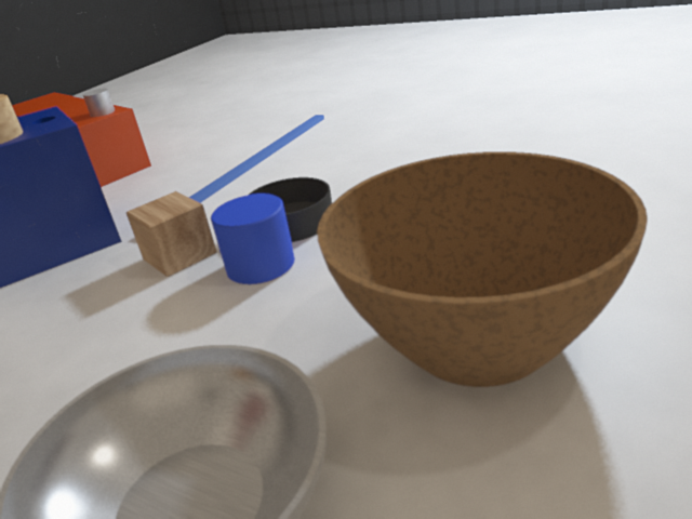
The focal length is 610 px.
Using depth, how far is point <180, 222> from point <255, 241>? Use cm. 5.5
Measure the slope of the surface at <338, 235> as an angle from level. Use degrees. 75
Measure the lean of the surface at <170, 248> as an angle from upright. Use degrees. 0
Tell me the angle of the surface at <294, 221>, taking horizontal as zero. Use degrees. 87
